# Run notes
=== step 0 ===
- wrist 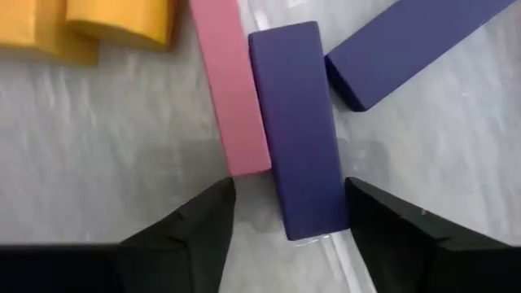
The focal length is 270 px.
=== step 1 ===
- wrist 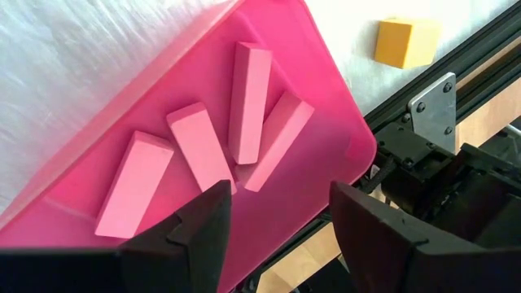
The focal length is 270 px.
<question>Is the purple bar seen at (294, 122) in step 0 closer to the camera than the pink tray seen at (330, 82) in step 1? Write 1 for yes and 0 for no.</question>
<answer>1</answer>
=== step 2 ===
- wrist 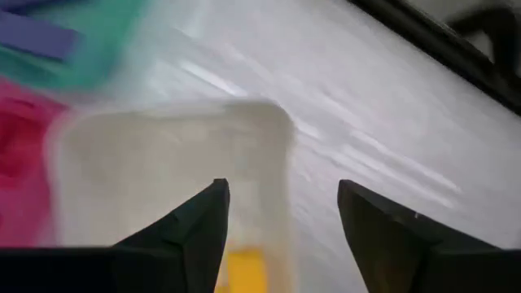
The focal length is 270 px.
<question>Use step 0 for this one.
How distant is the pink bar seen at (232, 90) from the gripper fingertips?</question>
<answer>49 millimetres.</answer>
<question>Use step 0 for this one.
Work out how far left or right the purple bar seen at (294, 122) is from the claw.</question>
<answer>Right 1 millimetre.</answer>
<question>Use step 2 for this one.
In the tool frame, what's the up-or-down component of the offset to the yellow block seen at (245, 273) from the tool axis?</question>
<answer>Down 139 millimetres.</answer>
